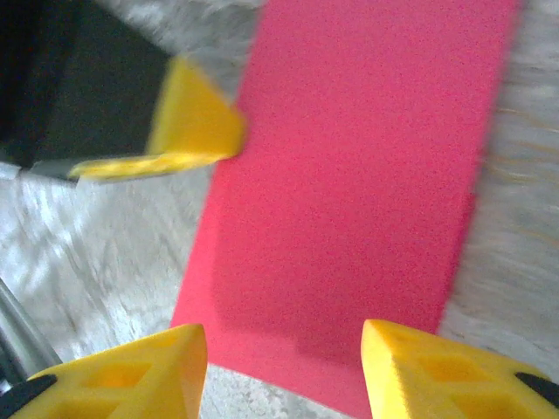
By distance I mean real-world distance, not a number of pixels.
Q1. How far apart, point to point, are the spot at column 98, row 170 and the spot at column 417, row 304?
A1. 11.8 cm

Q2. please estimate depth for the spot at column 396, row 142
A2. 11.7 cm

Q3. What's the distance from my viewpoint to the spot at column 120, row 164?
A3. 11.7 cm

